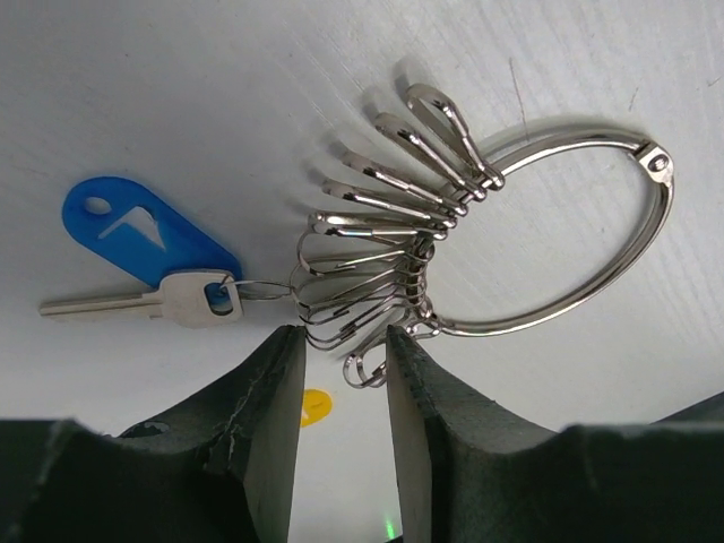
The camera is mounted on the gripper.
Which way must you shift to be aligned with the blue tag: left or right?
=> left
